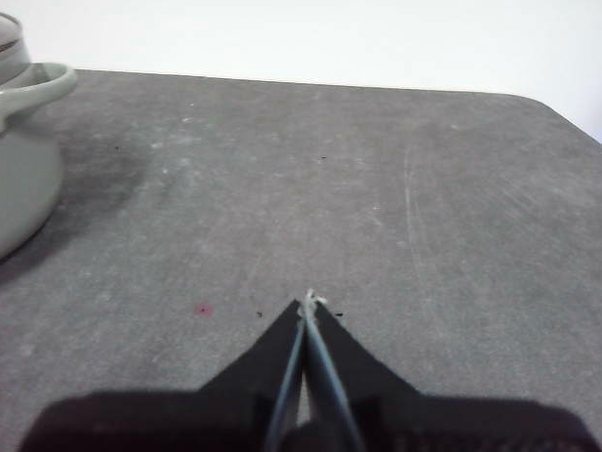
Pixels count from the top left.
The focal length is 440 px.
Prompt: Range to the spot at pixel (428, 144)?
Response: 53.2 cm

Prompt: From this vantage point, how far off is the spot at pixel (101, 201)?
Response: 38.7 cm

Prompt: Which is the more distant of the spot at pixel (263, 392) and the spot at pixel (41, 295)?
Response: the spot at pixel (41, 295)

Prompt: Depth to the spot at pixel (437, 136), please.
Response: 55.9 cm

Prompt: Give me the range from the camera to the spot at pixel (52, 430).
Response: 5.2 cm

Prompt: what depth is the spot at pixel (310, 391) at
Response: 11.3 cm

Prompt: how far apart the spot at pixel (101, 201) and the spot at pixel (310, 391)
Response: 33.1 cm

